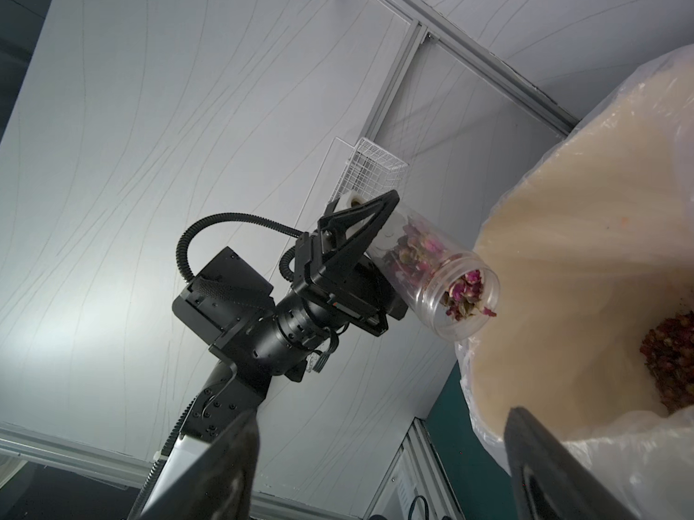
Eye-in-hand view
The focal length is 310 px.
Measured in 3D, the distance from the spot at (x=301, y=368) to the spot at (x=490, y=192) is 55.2 cm.
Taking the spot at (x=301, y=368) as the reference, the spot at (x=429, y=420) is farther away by 36.1 cm.
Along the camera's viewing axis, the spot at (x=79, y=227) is 64.6 cm out.
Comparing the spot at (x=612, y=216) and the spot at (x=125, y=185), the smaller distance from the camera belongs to the spot at (x=612, y=216).
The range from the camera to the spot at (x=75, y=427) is 71.6 cm.
